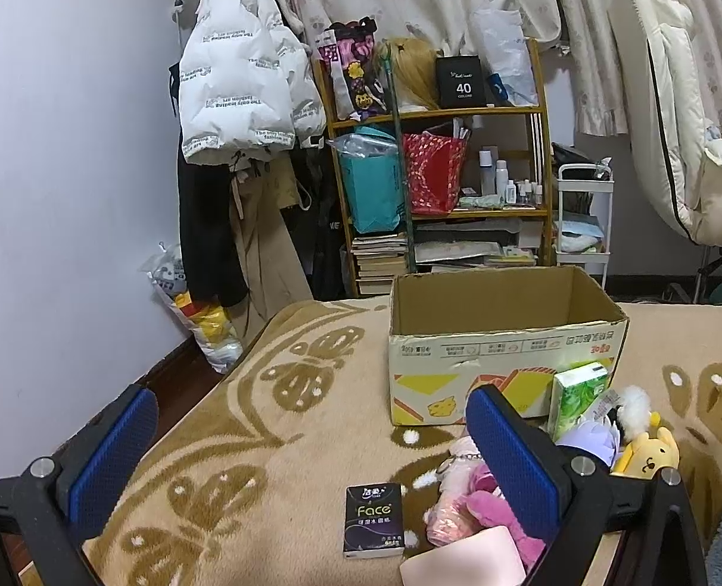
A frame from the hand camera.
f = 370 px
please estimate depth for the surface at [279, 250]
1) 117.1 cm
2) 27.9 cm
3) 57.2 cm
1

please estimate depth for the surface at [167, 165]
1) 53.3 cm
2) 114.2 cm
2

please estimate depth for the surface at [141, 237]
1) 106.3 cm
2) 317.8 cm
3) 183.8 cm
1

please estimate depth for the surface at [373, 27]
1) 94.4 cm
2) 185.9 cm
1

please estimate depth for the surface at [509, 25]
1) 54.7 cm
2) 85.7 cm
2

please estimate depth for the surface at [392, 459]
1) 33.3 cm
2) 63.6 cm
1

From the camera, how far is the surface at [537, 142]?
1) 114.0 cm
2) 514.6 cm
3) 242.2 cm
1

